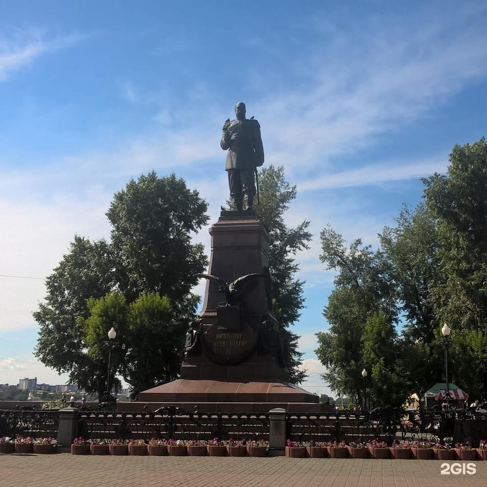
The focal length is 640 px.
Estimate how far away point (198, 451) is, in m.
13.14
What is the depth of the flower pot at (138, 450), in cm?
1332.8
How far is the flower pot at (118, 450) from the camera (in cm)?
1350.8
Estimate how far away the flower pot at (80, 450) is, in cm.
1361.7
